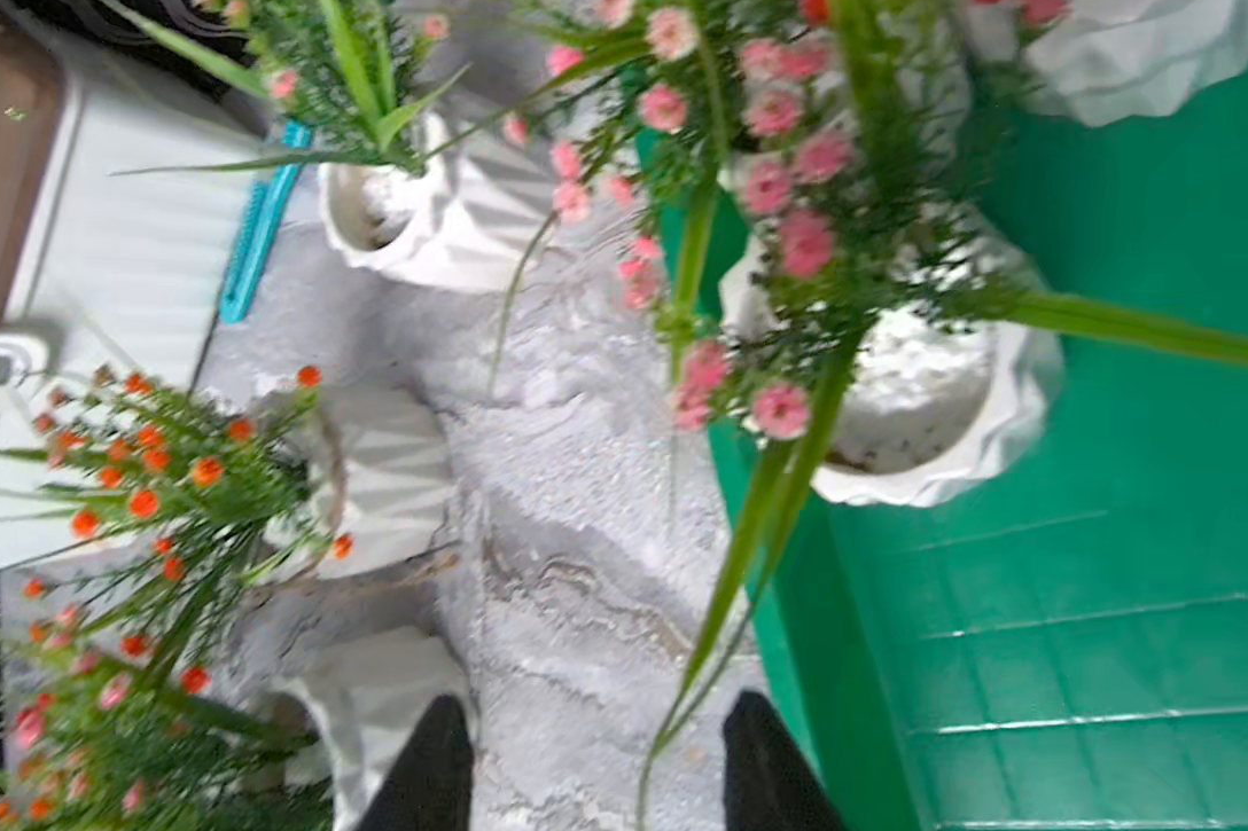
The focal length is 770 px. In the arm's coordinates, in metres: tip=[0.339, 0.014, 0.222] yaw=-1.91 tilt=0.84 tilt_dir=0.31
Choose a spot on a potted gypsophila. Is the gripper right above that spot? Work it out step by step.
Potted gypsophila: at (431, 190)
Spot straight below the gripper: (947, 556)
Gap right in the image ≈ -0.181 m
Gap up in the image ≈ 0.133 m
Image right, in the arm's axes = (cos(yaw), sin(yaw)) = (cos(-1.91), sin(-1.91)) = (-0.333, -0.943)
Image up, in the arm's axes = (-sin(yaw), cos(yaw)) = (0.943, -0.333)
Move = gap right × image right + gap up × image up = -0.181 × (-0.333, -0.943) + 0.133 × (0.943, -0.333) = (0.186, 0.126) m
Target = tip + move = (0.339, 0.014) + (0.186, 0.126) = (0.525, 0.140) m
Distance to move = √(0.186² + 0.126²) = 0.225 m
Lined up (within 0.02 m)? 0.225 ≥ 0.02, so no
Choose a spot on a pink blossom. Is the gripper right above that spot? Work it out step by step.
Pink blossom: at (784, 406)
Spot straight below the gripper: (947, 556)
Gap right in the image ≈ 0.000 m
Gap up in the image ≈ 0.042 m
Image right, in the arm's axes = (cos(yaw), sin(yaw)) = (cos(-1.91), sin(-1.91)) = (-0.333, -0.943)
Image up, in the arm's axes = (-sin(yaw), cos(yaw)) = (0.943, -0.333)
Move = gap right × image right + gap up × image up = 0.000 × (-0.333, -0.943) + 0.042 × (0.943, -0.333) = (0.040, -0.014) m
Target = tip + move = (0.339, 0.014) + (0.040, -0.014) = (0.379, 0.000) m
Distance to move = √(0.040² + (-0.014)²) = 0.042 m
Lined up (within 0.02 m)? 0.042 ≥ 0.02, so no
